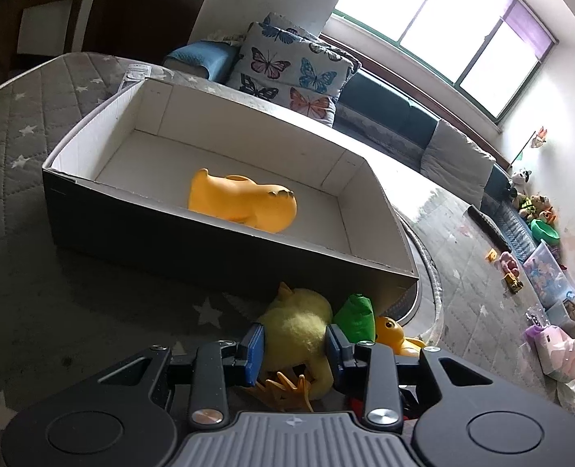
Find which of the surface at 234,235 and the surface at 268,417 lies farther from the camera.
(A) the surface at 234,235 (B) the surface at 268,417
(A)
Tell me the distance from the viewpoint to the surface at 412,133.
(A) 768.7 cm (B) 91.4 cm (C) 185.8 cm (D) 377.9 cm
(C)
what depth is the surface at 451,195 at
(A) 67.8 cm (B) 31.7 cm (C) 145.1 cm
(A)
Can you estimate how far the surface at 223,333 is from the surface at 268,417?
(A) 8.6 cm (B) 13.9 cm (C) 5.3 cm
(B)
